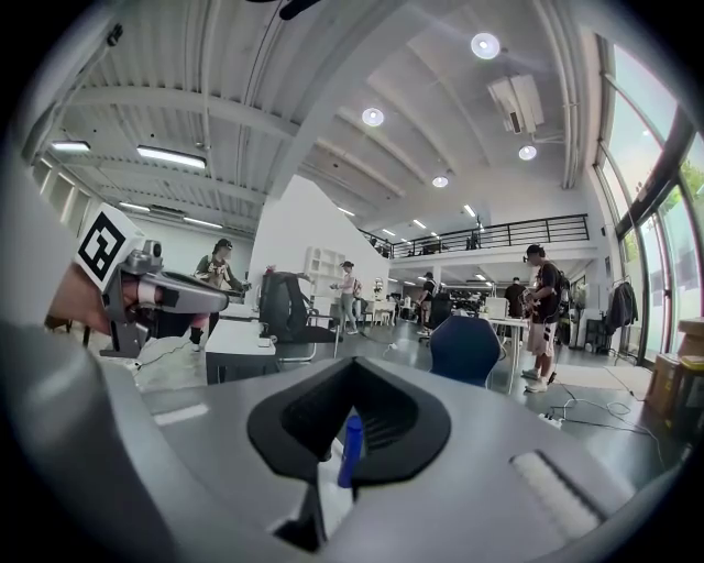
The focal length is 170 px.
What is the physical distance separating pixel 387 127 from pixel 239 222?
524.0 cm

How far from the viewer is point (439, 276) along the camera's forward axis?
18.529 ft

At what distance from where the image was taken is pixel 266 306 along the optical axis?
2254 mm

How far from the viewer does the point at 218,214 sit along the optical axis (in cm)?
366.7

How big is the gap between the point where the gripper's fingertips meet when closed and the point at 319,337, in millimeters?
1467

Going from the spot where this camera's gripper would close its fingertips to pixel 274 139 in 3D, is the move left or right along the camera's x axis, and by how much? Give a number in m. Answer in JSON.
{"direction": "left", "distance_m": 0.964}

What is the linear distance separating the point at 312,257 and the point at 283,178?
76.69 inches

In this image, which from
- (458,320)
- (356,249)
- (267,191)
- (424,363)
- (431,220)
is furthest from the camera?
(431,220)

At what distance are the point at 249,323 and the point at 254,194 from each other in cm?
267.8

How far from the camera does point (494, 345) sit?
775mm

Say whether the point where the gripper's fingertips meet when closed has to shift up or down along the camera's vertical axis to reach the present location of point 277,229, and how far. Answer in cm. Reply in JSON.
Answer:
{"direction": "up", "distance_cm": 97.6}

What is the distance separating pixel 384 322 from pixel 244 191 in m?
4.93

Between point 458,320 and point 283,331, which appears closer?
point 458,320

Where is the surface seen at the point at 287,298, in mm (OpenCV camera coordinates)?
(-972, 294, 2335)

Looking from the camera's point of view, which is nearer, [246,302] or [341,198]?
[246,302]

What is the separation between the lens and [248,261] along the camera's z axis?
4722mm

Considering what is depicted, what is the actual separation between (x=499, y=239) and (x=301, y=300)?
6034 millimetres

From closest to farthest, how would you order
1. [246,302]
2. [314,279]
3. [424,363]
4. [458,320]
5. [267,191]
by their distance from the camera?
1. [458,320]
2. [424,363]
3. [246,302]
4. [267,191]
5. [314,279]

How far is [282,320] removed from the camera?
7.592ft

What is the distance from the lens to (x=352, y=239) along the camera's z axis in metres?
4.61

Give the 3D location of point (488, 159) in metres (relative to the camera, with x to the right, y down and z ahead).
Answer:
(4.438, -3.903, 3.863)

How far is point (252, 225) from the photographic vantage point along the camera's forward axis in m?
4.15

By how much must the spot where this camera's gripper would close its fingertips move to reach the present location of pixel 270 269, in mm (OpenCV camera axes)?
(-1238, -180, 2210)

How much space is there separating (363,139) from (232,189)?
439.8 centimetres

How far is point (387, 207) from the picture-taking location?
8017mm

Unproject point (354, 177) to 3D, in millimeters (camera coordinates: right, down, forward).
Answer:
(34, -4177, 6264)

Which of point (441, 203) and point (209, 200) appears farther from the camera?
point (441, 203)
